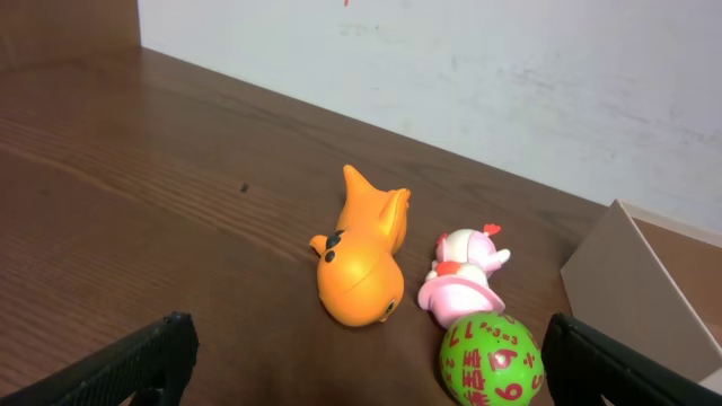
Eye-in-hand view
In the camera's view, which way would the orange toy animal need to slide to line up with the green ball: left or right?
Options: left | right
right
If a laser dot intended for the orange toy animal fell on the green ball, would the dot be off to the right or left of where it should be?
Options: left | right
right
Were the photo printed and hung upside down on a wall, which of the green ball or the orange toy animal would be seen nearer the ceiling?
Options: the green ball | the orange toy animal
the green ball
